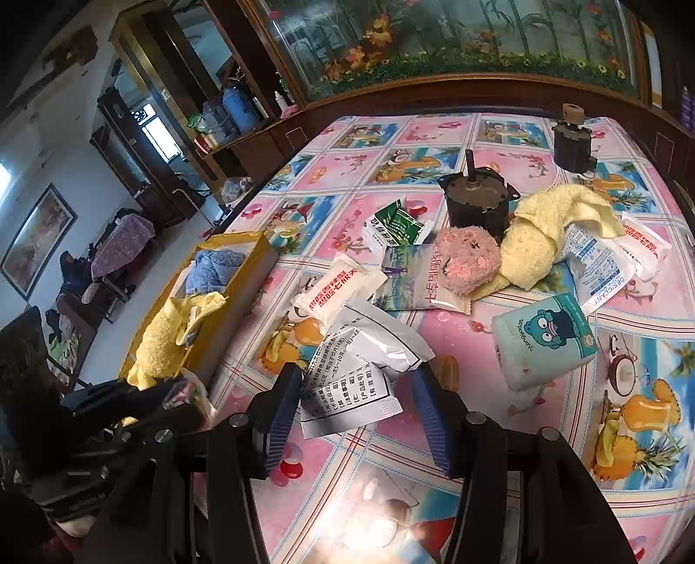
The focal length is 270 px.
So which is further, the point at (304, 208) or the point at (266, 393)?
point at (304, 208)
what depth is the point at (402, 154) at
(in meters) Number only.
0.396
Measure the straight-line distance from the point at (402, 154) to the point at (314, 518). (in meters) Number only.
0.486
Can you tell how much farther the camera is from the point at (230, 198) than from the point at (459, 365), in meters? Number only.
1.622
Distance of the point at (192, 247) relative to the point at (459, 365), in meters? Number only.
2.962
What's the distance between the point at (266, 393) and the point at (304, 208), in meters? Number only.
0.353
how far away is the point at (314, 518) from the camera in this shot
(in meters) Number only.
0.145
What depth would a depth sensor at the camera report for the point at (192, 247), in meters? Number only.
2.449
